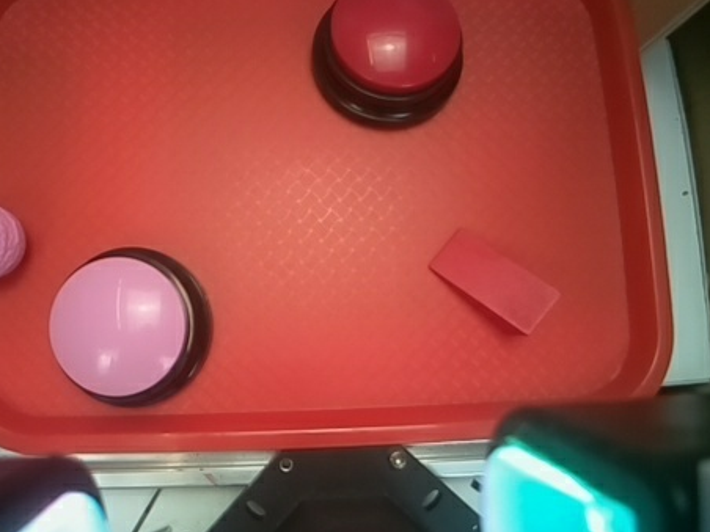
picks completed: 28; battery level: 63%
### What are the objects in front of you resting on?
A textured plastic tray

### Where along the depth axis is the point at [7, 325], counting from the camera?
0.314m.

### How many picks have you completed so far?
I have completed 28 picks.

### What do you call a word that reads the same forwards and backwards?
A palindrome

### Measure how far the tray at [296, 418] and the point at [252, 41] are from each other.
0.256m.

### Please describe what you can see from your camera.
I'm looking down at a red tray with two dome-shaped buttons on black bases, one red and one pink. There is also a red block lying on the right side and part of a pink ball at the left edge. Parts of my gripper show along the bottom of the view.

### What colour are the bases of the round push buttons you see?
Black

### Distance of the point at [354, 328] from the lens?
0.335m.

